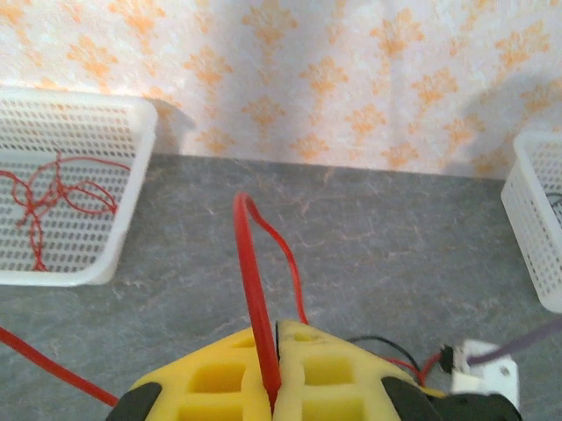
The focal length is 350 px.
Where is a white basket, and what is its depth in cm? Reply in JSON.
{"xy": [529, 225], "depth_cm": 45.9}
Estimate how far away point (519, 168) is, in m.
0.46
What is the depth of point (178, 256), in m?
0.46
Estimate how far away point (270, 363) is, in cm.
6.2
